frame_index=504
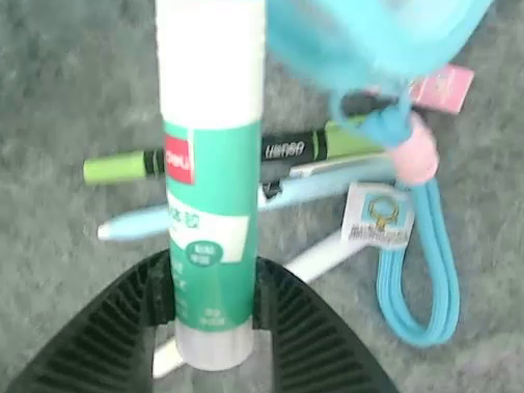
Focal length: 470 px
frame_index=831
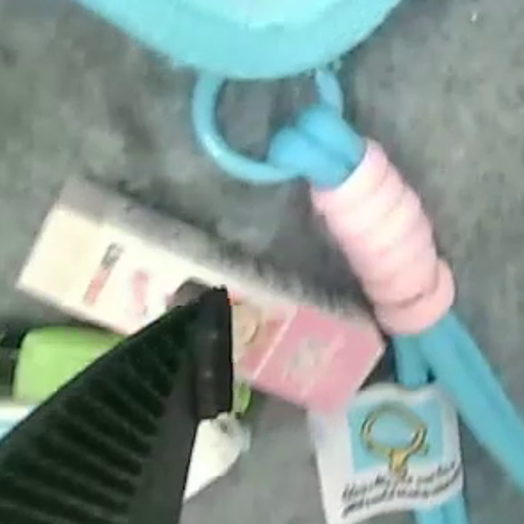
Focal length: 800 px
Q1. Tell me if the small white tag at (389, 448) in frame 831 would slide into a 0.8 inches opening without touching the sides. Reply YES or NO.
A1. NO

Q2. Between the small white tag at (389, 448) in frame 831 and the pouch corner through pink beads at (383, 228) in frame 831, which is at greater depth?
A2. It would be the small white tag.

